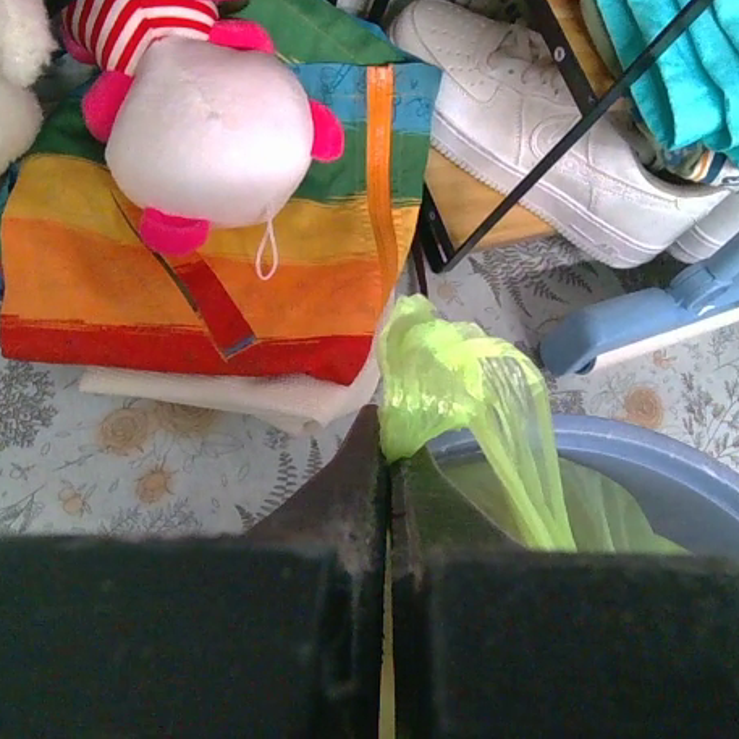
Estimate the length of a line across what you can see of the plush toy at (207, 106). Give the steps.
Real size ≈ 12.3 cm
Edges: (117, 183), (272, 53)
Size in the image = √((272 − 117)² + (183 − 53)²) = 202 px
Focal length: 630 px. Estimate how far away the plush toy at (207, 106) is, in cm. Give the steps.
Distance from the camera = focal length × real size / size in the image = 630 × 12.3 / 202 = 38.4 cm
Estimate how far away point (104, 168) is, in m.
0.394
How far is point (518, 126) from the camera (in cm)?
46.9
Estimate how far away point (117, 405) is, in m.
0.395
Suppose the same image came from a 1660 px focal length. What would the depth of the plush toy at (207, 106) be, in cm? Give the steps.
Distance from the camera = focal length × real size / size in the image = 1660 × 12.3 / 202 = 101.1 cm
